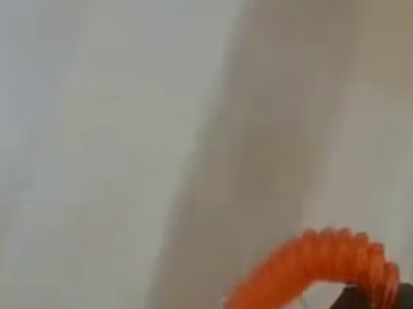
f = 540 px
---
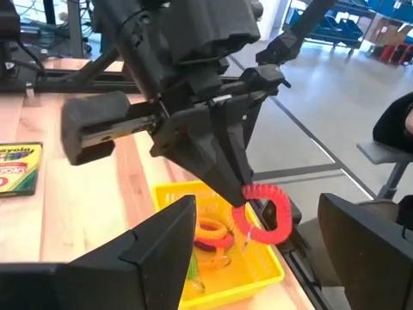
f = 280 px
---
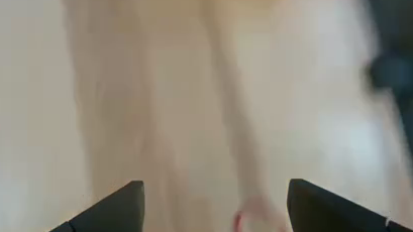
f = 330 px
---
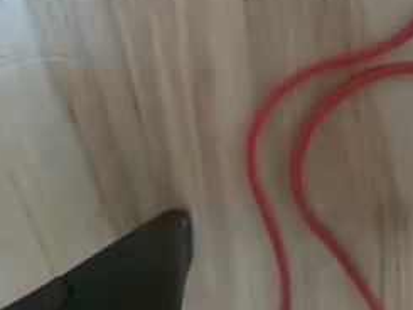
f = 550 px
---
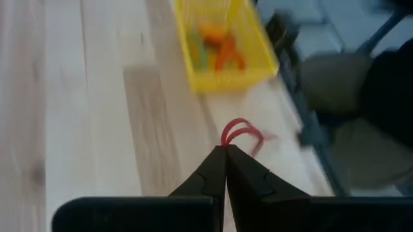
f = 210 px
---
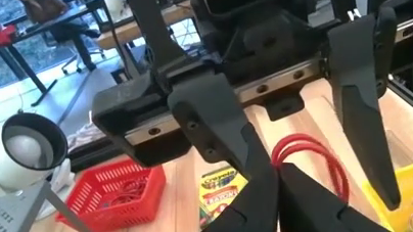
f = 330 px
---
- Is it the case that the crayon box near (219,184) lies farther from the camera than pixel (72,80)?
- no
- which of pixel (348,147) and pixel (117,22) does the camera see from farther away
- Probably pixel (117,22).
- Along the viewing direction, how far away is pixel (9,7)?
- It's roughly 412.8 cm from the lens.
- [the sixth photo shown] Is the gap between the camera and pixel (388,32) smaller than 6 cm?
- no
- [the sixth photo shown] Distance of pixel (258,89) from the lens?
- Looks like 17.4 cm.
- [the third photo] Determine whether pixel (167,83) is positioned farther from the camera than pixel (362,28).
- no
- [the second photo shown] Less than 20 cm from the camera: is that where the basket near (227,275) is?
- no
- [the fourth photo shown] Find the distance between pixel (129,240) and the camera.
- It's 8.9 cm away.
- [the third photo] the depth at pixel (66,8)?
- Somewhere near 20.6 cm.
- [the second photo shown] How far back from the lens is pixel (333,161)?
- It's 214.8 cm away.
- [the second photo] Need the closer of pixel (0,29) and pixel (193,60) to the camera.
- Pixel (193,60).
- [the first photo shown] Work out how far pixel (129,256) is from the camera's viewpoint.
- I'd say 17.7 cm.
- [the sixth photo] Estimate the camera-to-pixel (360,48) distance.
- It's 13.8 cm away.
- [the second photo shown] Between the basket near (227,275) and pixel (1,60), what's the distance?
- Looks like 55.1 cm.
